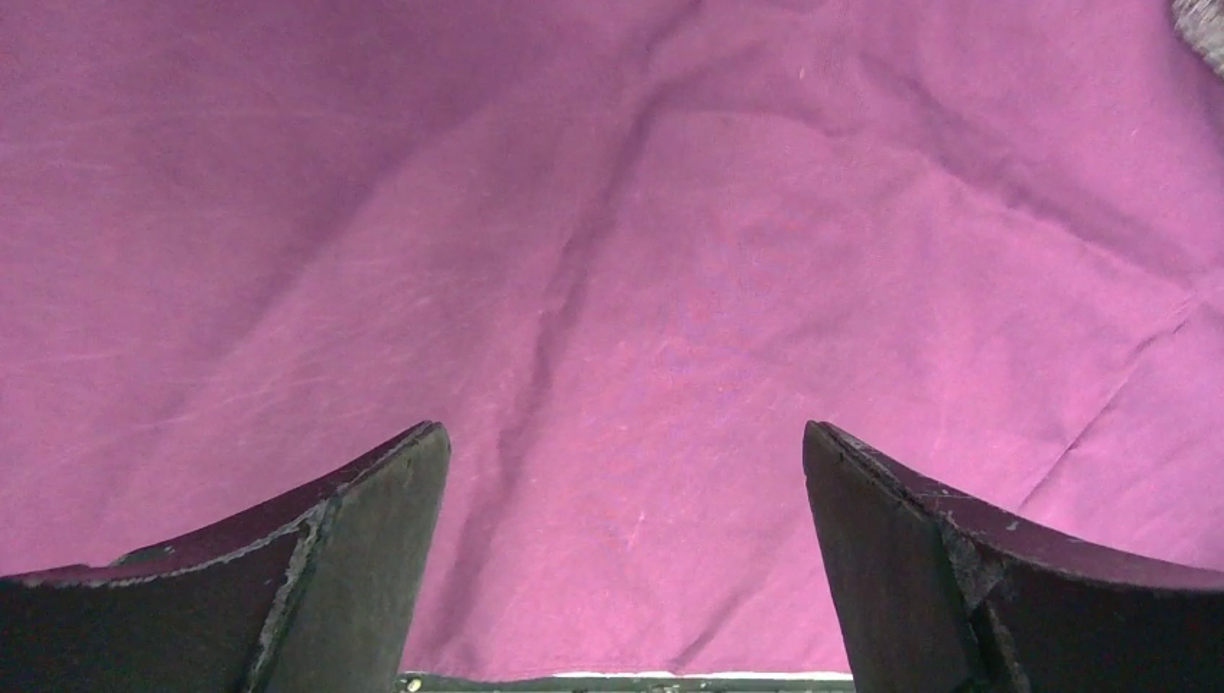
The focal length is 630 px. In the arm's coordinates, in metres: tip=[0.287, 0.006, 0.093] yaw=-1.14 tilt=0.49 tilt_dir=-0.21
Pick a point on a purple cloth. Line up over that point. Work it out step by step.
Purple cloth: pixel (622, 234)
Going straight down, the gripper lands at: (556, 306)
Offset right in the image ≈ 0.023 m
Offset up in the image ≈ 0.024 m
Image right, in the arm's axes = (cos(yaw), sin(yaw)) = (cos(-1.14), sin(-1.14)) = (0.418, -0.909)
Image up, in the arm's axes = (-sin(yaw), cos(yaw)) = (0.909, 0.418)
Move = offset right × image right + offset up × image up = 0.023 × (0.418, -0.909) + 0.024 × (0.909, 0.418) = (0.031, -0.011) m
New position = tip + move = (0.287, 0.006) + (0.031, -0.011) = (0.318, -0.005) m
Length of the move = √(0.031² + (-0.011)²) = 0.033 m
Lined up to begin with (within 0.02 m)? 0.033 ≥ 0.02, so no
